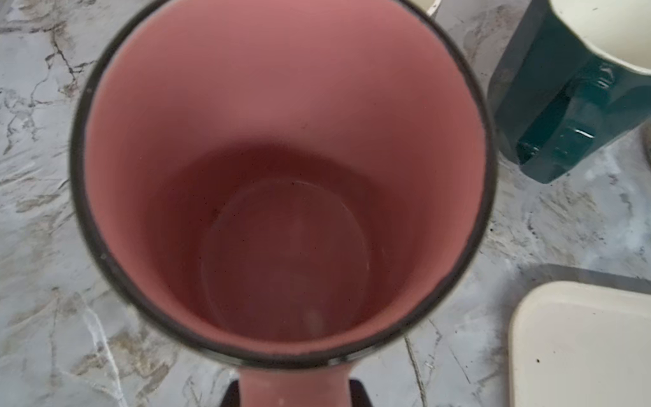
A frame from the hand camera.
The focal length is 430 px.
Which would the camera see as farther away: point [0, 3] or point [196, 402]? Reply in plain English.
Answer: Between point [0, 3] and point [196, 402], the one lying at greater depth is point [0, 3].
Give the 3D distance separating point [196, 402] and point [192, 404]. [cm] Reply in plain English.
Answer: A straight line from point [196, 402] to point [192, 404] would be 0.2 cm long.
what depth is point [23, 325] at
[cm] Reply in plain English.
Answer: In camera coordinates, point [23, 325] has a depth of 24.5 cm.
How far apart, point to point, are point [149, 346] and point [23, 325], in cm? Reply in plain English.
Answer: The real-world distance between point [149, 346] and point [23, 325] is approximately 7.5 cm.
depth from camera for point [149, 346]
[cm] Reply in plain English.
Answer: From the viewpoint of this photo, point [149, 346] is 24.5 cm away.
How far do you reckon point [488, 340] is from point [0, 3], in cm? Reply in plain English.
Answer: The segment joining point [488, 340] and point [0, 3] has a length of 49.9 cm.
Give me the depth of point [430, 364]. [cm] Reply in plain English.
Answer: Along the camera's viewing axis, point [430, 364] is 24.8 cm out.
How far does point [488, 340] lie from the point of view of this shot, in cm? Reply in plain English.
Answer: From the viewpoint of this photo, point [488, 340] is 25.3 cm away.
